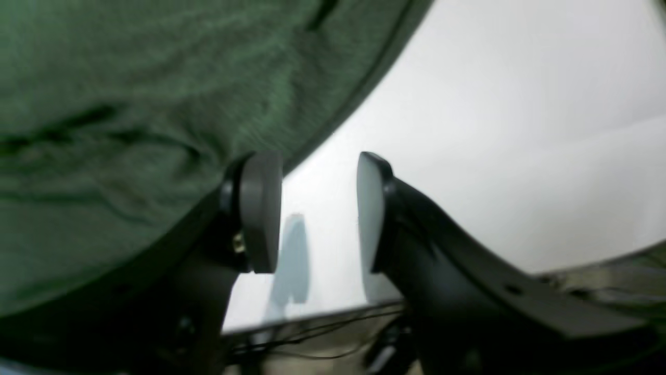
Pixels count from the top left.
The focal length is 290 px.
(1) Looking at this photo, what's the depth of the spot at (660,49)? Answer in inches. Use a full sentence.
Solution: Measured from the camera, the spot at (660,49) is 8.1 inches away.
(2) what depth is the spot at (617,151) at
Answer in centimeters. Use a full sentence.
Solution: The estimated depth of the spot at (617,151) from the camera is 19.1 centimeters.
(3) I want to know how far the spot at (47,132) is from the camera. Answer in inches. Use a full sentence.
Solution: From the lens, the spot at (47,132) is about 7.1 inches away.
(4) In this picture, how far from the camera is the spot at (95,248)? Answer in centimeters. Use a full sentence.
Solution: The distance from the camera to the spot at (95,248) is 16.9 centimeters.
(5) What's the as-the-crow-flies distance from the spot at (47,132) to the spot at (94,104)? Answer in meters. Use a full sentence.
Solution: distance from the spot at (47,132) to the spot at (94,104) is roughly 0.035 meters
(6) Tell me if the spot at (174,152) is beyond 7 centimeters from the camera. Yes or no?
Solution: yes
